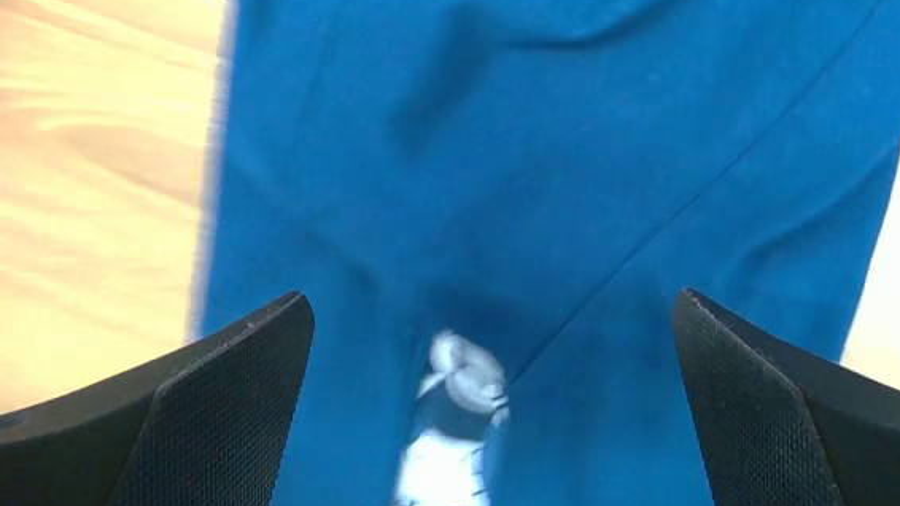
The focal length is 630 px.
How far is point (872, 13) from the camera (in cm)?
18.2
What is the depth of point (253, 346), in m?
0.12
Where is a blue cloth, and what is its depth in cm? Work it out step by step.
Pixel: (557, 83)
Opposite edges: (215, 219), (881, 219)
Span in the image = 881 − 215 = 666 px
Real span ≈ 22.9 cm
Distance from the camera = focal length × real span / span in the image = 630 × 22.9 / 666 = 21.7 cm
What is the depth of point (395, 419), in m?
0.22
